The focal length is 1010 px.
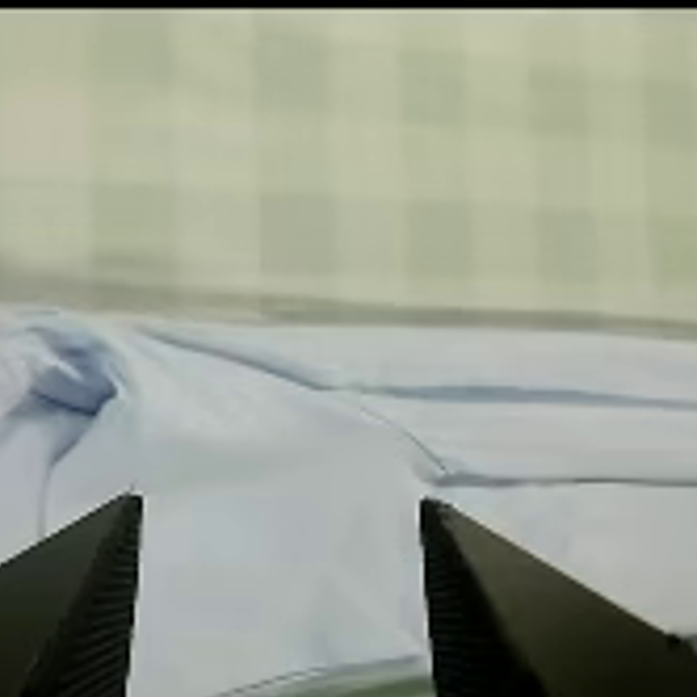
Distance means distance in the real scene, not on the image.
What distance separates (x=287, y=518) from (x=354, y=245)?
5.06 inches

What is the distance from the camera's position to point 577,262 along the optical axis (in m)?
0.53

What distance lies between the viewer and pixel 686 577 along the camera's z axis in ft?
1.78

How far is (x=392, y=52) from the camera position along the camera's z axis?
0.48 meters

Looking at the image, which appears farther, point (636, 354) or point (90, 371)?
point (636, 354)

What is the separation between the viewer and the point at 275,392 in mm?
445

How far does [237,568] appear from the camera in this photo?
0.43m

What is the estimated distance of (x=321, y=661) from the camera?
0.44 metres

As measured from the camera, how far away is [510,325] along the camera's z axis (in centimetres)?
50.4

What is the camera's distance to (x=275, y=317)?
448 millimetres

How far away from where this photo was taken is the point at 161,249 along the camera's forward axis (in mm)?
425

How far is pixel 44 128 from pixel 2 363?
97 mm

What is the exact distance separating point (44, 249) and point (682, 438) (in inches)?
13.66

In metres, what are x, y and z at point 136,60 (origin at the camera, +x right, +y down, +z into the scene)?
(-0.089, -0.121, 0.424)

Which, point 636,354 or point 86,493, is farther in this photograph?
point 636,354

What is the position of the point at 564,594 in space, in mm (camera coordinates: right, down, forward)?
(20, 23, 95)

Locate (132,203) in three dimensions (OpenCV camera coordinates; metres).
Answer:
(-0.090, -0.061, 0.420)

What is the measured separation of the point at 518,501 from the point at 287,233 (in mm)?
175

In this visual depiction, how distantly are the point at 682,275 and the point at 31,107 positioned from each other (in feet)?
1.15

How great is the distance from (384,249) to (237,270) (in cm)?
7.5
